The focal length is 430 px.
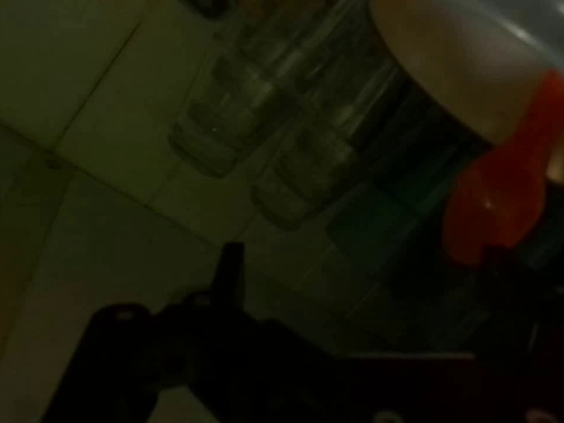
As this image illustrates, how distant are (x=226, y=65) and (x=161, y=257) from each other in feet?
0.45

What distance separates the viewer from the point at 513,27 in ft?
0.28

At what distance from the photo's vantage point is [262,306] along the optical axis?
36.0cm

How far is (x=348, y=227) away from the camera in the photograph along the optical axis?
0.36m

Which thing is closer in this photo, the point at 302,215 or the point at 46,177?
the point at 46,177

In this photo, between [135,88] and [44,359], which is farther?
[135,88]

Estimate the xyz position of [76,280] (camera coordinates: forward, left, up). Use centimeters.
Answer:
(22.1, 10.6, -3.6)

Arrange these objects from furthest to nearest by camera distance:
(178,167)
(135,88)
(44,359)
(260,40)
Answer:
1. (178,167)
2. (135,88)
3. (260,40)
4. (44,359)

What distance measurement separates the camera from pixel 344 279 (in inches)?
17.91

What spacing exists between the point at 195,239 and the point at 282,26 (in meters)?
0.19

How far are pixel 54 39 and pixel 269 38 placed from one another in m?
0.15

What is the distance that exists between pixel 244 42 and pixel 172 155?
121mm

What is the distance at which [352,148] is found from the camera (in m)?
0.30

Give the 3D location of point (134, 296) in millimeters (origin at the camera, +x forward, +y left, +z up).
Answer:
(244, 84, -49)

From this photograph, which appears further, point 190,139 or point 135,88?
point 135,88

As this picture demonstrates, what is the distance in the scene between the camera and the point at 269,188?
33.0 cm

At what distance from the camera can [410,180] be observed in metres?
0.34

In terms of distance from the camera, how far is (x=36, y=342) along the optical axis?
0.566 feet

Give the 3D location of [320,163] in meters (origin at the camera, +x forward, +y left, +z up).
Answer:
(0.313, -0.028, 0.035)

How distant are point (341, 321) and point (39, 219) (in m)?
0.32

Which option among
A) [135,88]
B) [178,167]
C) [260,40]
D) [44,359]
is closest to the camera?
[44,359]

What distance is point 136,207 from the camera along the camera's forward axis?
335mm

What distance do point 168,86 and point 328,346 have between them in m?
0.26
